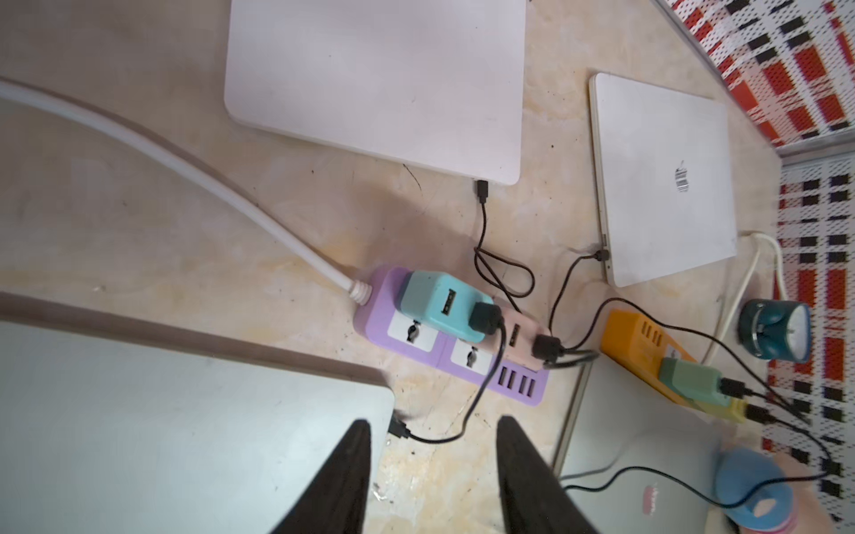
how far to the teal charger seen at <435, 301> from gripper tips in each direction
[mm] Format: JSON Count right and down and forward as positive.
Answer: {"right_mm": 3, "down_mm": -5, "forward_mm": 63}
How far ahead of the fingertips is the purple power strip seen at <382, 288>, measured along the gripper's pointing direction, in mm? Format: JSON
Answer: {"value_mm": 94}
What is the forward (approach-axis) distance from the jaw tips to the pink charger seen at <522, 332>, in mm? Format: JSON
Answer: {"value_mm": 76}
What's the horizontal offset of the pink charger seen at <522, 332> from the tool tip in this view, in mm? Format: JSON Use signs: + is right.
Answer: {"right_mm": 53}
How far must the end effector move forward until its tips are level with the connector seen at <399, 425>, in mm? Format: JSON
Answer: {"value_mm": 76}
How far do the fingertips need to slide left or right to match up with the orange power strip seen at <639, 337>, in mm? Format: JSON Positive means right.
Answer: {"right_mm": 210}
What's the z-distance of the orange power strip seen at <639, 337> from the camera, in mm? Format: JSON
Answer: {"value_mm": 300}
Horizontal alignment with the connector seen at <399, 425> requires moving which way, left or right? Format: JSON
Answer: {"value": "left"}
